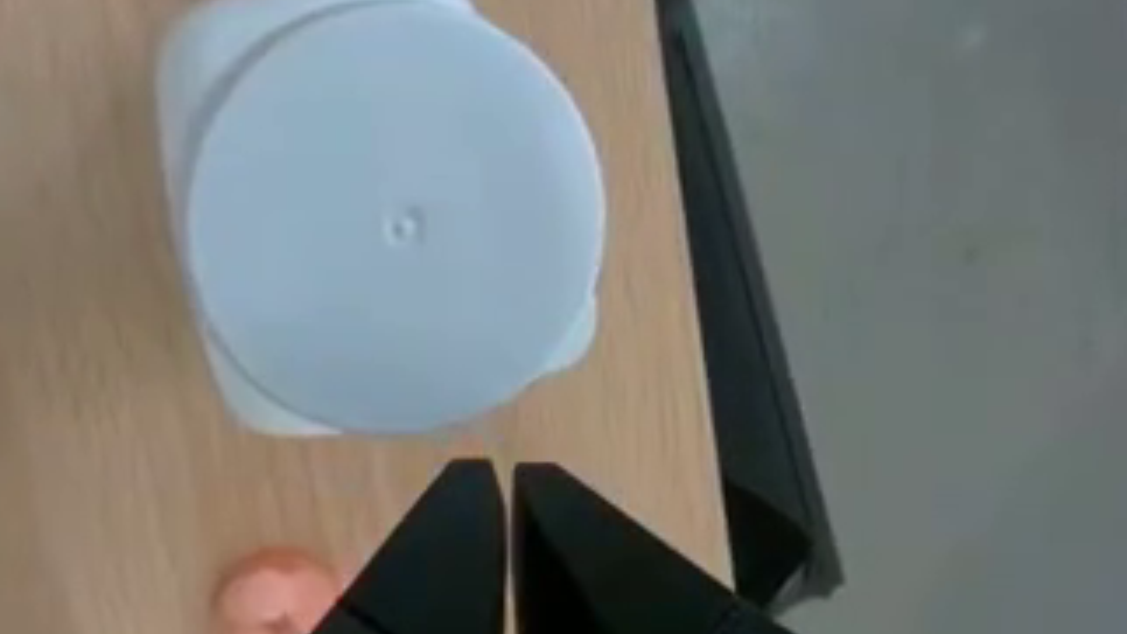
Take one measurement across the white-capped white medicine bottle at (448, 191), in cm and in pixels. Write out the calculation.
Physical span ≈ 4.1 cm
Edges: (174, 230), (600, 171)
Span in the image = √((600 - 174)² + (230 - 171)²) = 430 px
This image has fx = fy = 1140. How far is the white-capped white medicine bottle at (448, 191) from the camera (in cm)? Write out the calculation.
Depth = focal length · physical span / span in the image = 1140 · 4.1 / 430 = 10.9 cm
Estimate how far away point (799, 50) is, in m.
1.302
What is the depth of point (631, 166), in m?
0.193
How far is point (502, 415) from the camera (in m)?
0.195
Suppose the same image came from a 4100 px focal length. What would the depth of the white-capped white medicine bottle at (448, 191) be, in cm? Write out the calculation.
Depth = focal length · physical span / span in the image = 4100 · 4.1 / 430 = 39.1 cm
